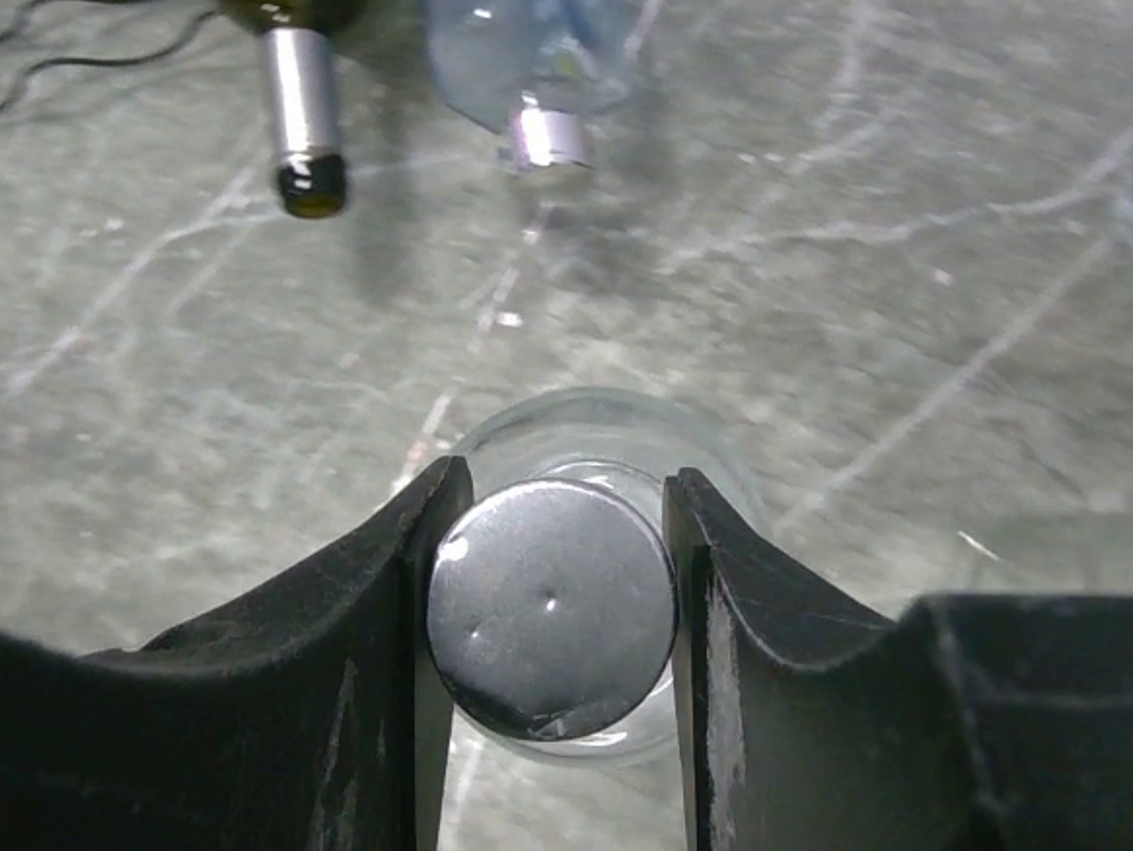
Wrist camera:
Answer up or down. In the frame, which way is the silver cap at (x=551, y=583) from the blue bottle at (x=530, y=4)?
down
With the gripper camera view in mind, would the silver cap at (x=551, y=583) be narrower than 1.3 centimeters? Return a boolean.
False
compared to the silver cap at (x=551, y=583), is the blue bottle at (x=530, y=4) farther from or closer to the camera?
farther
